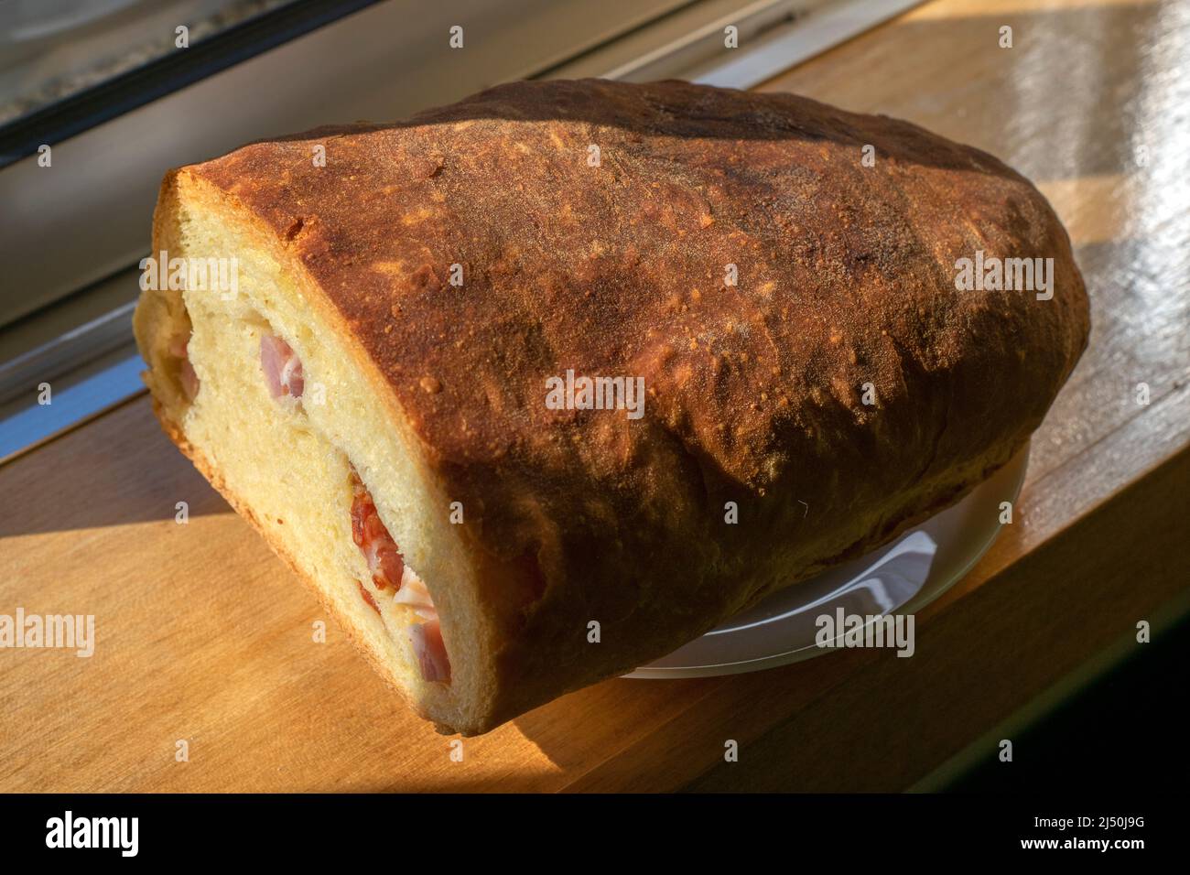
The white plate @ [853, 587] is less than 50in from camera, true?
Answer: yes
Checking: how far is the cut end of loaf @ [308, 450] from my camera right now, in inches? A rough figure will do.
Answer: 18in
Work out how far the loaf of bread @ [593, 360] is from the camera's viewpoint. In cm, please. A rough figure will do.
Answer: 43cm
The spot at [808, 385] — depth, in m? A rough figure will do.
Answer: 0.45m
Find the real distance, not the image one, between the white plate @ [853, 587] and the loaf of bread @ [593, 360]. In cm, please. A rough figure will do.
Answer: 10cm
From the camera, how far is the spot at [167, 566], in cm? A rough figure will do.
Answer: 51cm
